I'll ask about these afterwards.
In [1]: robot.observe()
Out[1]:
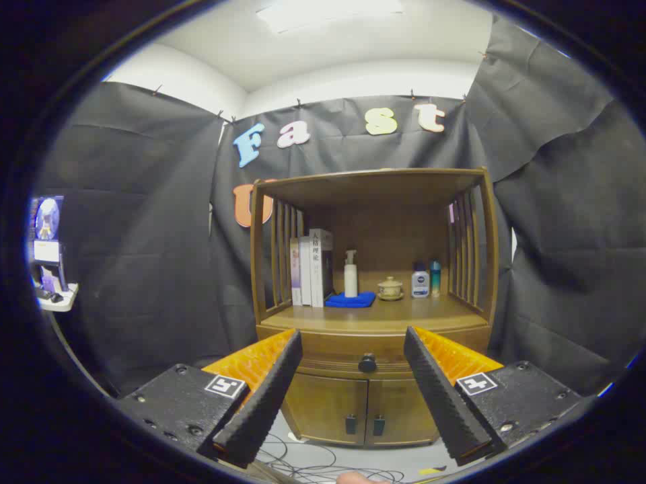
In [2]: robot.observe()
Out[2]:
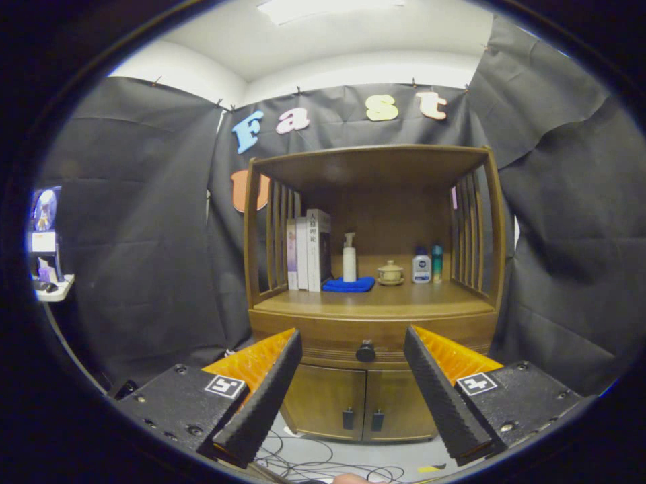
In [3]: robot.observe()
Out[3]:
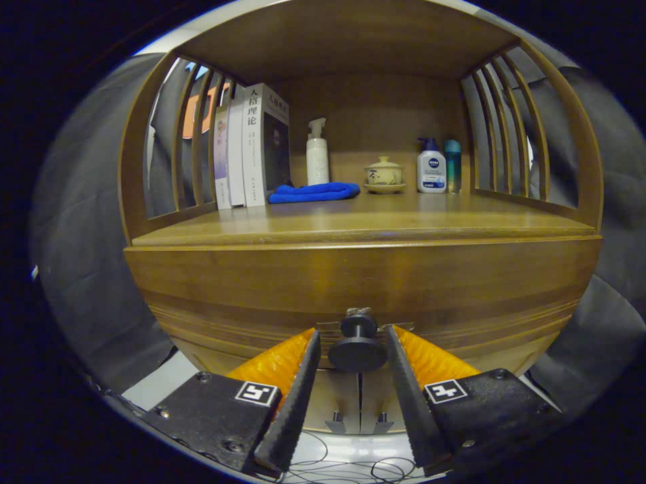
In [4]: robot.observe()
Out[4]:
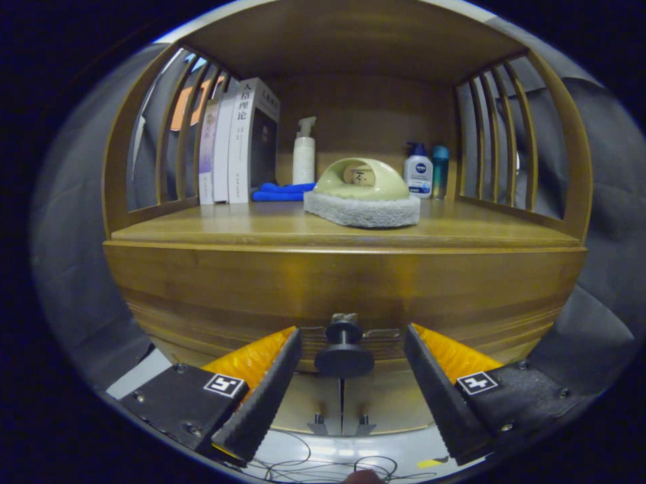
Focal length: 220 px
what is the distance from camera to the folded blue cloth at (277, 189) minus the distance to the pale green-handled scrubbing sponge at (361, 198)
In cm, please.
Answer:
Approximately 19.1 centimetres.
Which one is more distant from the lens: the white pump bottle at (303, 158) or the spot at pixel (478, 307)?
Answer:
The white pump bottle at (303, 158) is the more distant one.
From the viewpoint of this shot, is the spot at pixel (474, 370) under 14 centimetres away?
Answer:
yes
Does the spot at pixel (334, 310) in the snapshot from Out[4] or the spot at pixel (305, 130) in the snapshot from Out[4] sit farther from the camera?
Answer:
The spot at pixel (305, 130) in the snapshot from Out[4] is deeper.
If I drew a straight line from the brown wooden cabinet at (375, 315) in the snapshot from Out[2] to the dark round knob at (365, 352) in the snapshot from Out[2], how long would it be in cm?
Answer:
It's about 9.0 centimetres.
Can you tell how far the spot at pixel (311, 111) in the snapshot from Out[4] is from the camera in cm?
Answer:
Maybe 40.6 centimetres.
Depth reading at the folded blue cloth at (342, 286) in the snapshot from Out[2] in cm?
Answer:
Maybe 60.9 centimetres.
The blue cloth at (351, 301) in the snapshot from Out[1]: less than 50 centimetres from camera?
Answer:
no
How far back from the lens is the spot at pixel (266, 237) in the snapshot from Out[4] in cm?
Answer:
It's 13.2 centimetres away.
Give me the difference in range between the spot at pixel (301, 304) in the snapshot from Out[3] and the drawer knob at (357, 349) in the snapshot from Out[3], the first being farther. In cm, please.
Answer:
Around 3.7 centimetres deeper.
